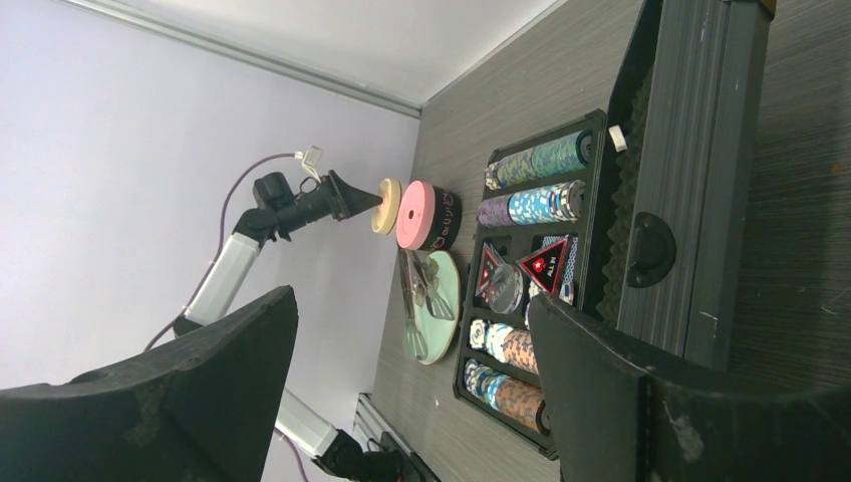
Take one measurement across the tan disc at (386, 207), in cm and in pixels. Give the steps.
Actual span ≈ 11.1 cm
Edges: (380, 233), (393, 179)
Apparent span = √((393 - 380)² + (233 - 179)²) = 56 px
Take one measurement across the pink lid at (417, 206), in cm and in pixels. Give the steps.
Actual span ≈ 11.6 cm
Edges: (408, 248), (423, 182)
Apparent span = √((423 - 408)² + (248 - 182)²) = 68 px
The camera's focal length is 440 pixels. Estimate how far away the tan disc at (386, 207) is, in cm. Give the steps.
Distance from the camera = focal length × actual span / apparent span = 440 × 11.1 / 56 = 87.2 cm
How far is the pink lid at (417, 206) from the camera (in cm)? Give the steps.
Distance from the camera = focal length × actual span / apparent span = 440 × 11.6 / 68 = 75.1 cm
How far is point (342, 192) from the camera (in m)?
0.853
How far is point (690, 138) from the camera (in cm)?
19.0
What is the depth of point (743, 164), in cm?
18.6
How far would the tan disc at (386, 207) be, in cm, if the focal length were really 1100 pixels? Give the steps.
Distance from the camera = focal length × actual span / apparent span = 1100 × 11.1 / 56 = 218.0 cm
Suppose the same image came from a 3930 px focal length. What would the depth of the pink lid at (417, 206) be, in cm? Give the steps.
Distance from the camera = focal length × actual span / apparent span = 3930 × 11.6 / 68 = 670.4 cm
